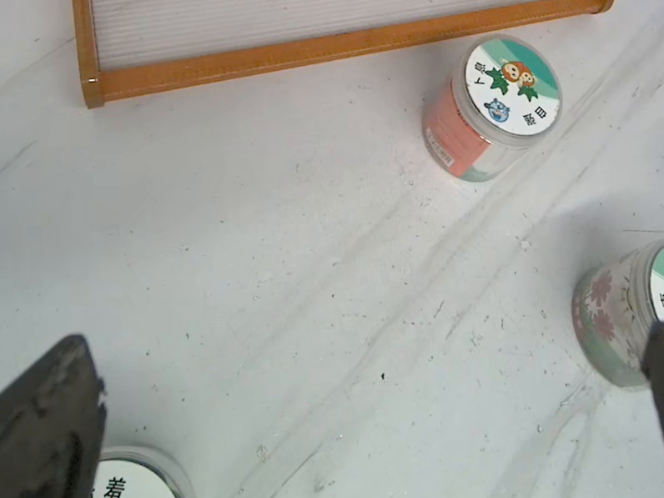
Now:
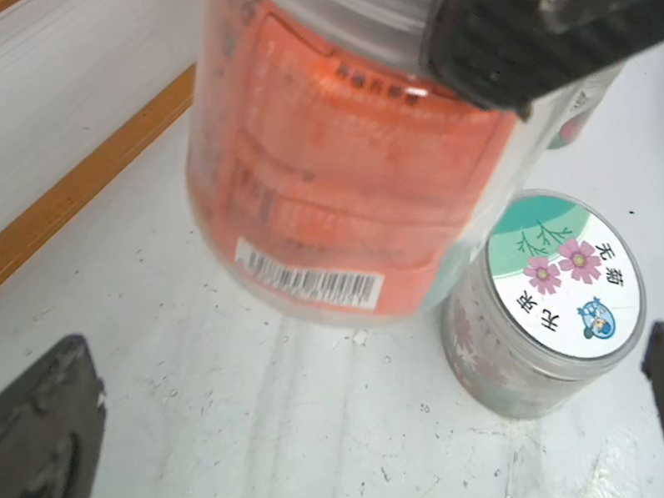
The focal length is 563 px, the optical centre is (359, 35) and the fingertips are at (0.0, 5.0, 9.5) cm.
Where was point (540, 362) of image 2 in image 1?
[645, 341]
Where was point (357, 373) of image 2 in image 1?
[513, 261]
